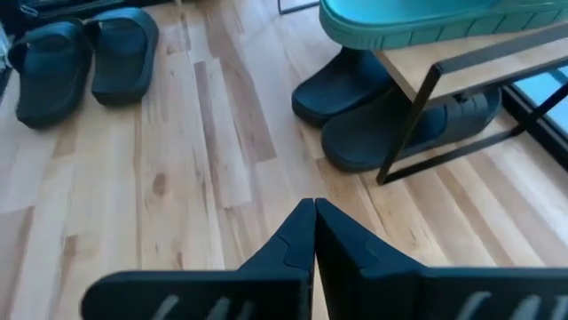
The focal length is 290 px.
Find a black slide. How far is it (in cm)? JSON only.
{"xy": [122, 31], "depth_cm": 50.5}
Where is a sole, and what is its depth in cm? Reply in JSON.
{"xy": [369, 36], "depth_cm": 24.1}
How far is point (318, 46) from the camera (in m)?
0.50
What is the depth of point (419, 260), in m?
0.30
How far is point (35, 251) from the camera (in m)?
0.33
